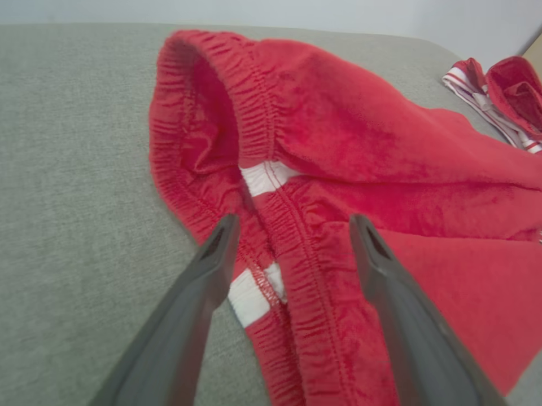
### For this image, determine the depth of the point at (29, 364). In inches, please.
3.5 inches.

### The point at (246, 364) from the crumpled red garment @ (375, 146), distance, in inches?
4.4 inches.

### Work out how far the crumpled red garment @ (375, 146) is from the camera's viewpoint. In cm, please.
12.8 centimeters.

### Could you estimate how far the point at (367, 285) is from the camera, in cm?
8.1 centimeters.

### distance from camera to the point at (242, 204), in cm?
13.8 centimeters.

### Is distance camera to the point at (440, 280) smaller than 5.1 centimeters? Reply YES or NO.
NO.

